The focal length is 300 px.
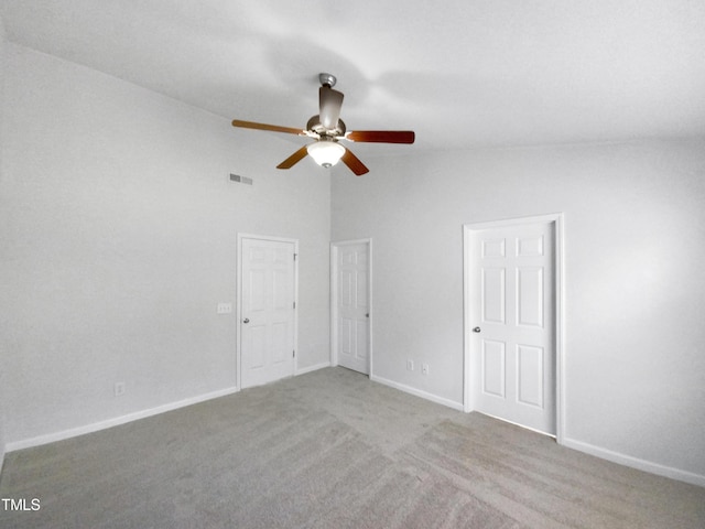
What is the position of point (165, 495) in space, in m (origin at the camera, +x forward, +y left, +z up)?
(1.99, 1.24, -1.53)

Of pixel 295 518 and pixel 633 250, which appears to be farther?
pixel 633 250

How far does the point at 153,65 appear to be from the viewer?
2.57 meters

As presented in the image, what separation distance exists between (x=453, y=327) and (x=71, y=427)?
12.3 feet

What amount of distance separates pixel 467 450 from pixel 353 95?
3.11m

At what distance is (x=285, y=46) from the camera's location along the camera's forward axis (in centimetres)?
202

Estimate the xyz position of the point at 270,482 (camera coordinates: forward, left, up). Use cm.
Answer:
(213, 58, -155)

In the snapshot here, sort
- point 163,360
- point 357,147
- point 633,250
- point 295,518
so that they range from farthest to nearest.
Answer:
point 357,147
point 163,360
point 633,250
point 295,518

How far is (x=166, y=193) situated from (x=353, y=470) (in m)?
3.19

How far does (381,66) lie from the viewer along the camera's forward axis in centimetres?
202

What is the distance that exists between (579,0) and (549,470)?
2933 millimetres

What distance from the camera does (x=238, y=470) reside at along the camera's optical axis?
2.26 metres

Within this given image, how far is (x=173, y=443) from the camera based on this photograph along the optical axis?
2586 mm

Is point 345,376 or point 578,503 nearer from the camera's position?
point 578,503

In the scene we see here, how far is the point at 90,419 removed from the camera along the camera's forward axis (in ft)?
8.95

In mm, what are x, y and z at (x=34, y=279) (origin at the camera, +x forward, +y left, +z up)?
(2486, 2632, -123)

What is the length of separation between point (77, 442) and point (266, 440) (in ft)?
5.18

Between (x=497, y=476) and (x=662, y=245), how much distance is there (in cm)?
213

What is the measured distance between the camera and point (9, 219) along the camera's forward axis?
7.81 feet

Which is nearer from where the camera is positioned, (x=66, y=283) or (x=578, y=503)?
(x=578, y=503)

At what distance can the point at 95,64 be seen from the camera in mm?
2662

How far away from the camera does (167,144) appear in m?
3.22

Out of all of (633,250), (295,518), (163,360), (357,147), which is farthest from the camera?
(357,147)
